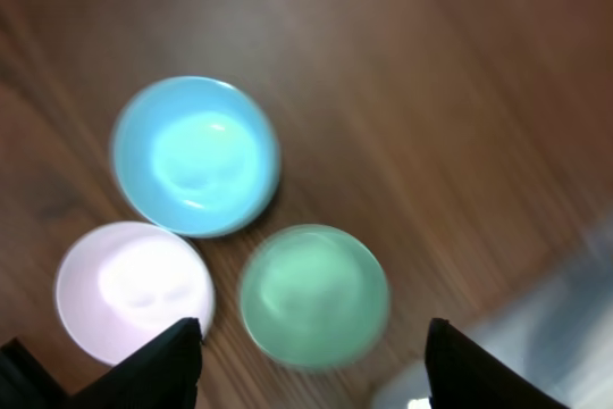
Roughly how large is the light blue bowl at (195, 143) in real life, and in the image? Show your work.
Real span ≈ 12.4 cm
Edges: (112, 156), (278, 156)
Span in pixels = 278 - 112 = 166 px
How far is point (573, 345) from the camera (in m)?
0.377
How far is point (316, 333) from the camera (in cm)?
34.1
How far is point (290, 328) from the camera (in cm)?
34.0
